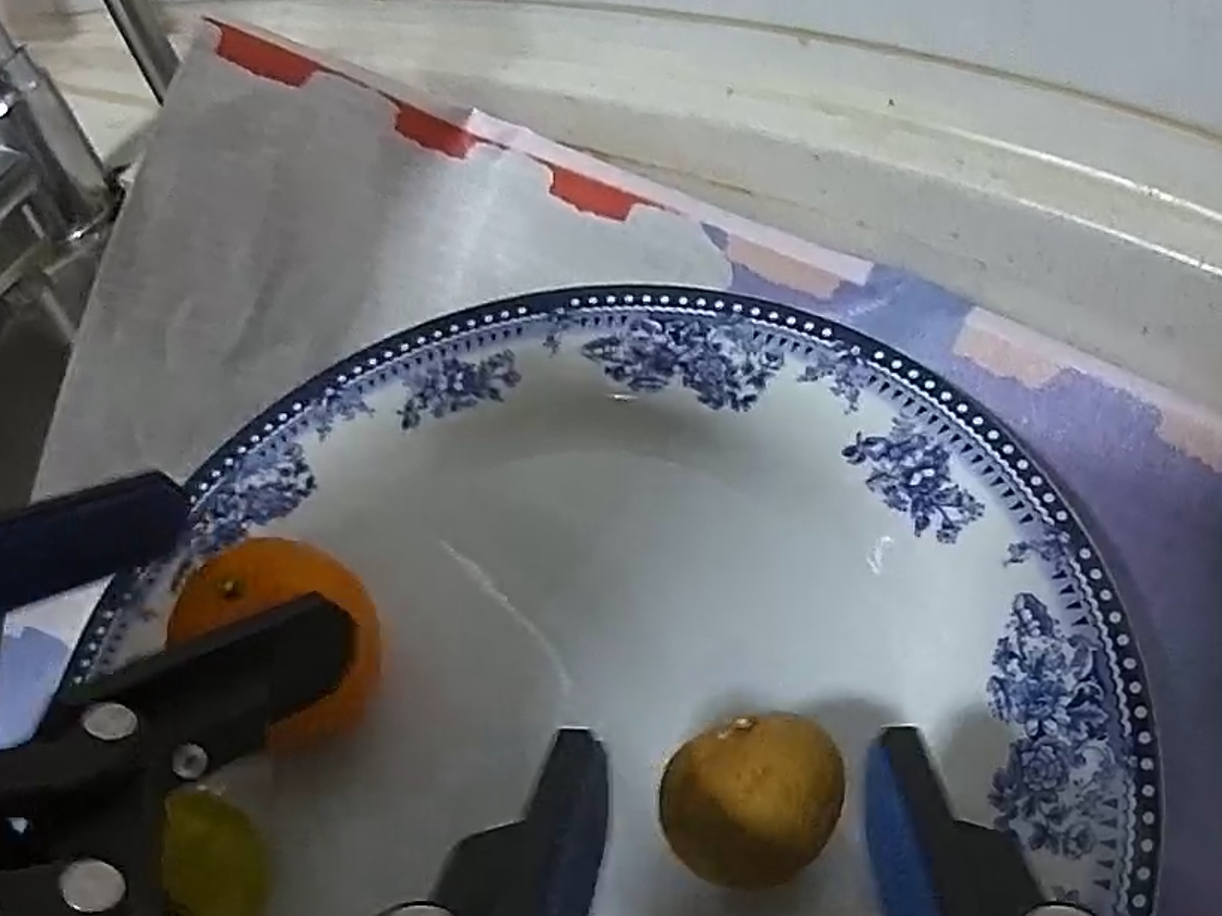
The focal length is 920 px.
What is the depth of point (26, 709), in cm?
21.1
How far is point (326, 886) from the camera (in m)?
0.146
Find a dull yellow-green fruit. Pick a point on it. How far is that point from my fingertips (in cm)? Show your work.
Where the fingertips would meet: pixel (743, 761), depth ~ 12.9 cm
Dull yellow-green fruit: pixel (751, 797), depth ~ 10.6 cm
Ahead = object depth - fingertip depth = 10.6 - 12.9 = -2.3 cm
Right of the fingertips ~ 0.1 cm
Down from the fingertips ~ -0.2 cm
Distance = sqrt(ahead**2 + right**2 + down**2) = sqrt((-2.3)**2 + 0.1**2 + (-0.2)**2) = 2.3 cm
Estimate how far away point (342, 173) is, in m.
0.205
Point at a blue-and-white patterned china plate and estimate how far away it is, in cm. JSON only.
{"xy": [634, 513], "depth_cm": 18.3}
